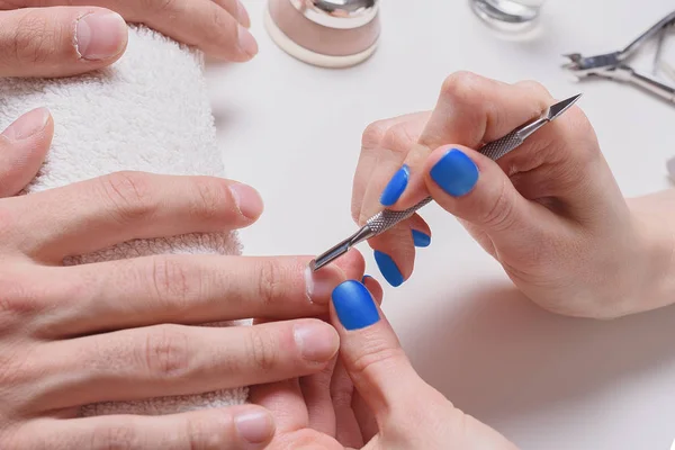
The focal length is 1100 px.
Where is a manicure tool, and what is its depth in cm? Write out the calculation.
Pixel: (397, 217)
Edge pixels: (312, 269), (579, 96)
Size in pixels = sqrt((579 - 312)**2 + (269 - 96)**2) = 318 px
True size ~ 9.6 cm
Depth = focal length * true size / size in pixels = 1100 * 9.6 / 318 = 33.2 cm
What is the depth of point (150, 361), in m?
0.315
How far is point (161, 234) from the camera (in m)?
0.334
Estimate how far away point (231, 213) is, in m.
0.337
